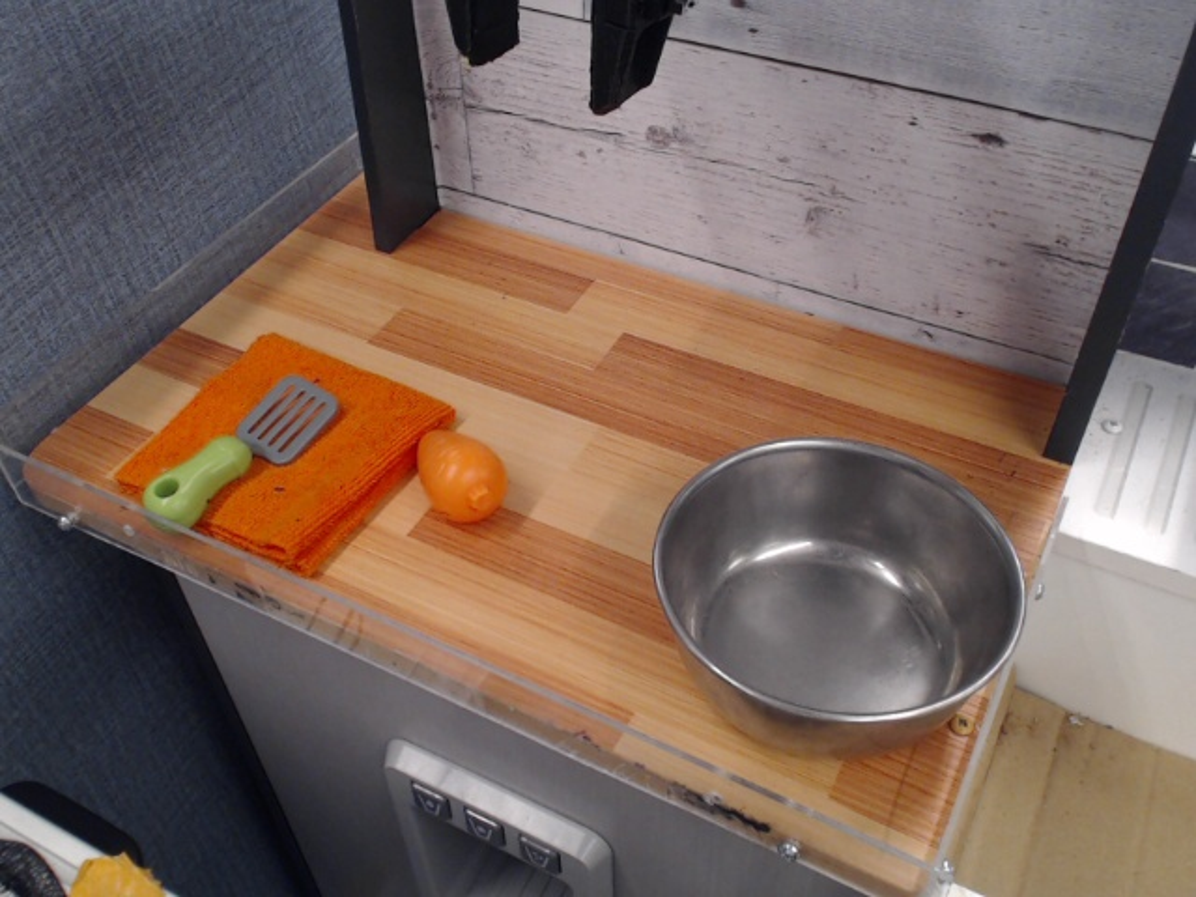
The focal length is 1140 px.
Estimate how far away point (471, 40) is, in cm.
39.6
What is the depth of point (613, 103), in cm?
37.6
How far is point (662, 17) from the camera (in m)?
0.369
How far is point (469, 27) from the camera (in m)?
0.393
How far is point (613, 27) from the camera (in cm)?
35.5
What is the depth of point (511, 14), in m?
0.409
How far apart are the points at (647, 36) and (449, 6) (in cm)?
7.0
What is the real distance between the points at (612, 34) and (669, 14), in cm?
1.9
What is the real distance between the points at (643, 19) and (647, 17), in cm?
0.2
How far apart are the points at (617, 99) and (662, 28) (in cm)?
2.7
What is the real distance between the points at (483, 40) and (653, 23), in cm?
7.1
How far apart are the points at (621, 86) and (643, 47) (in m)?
0.021
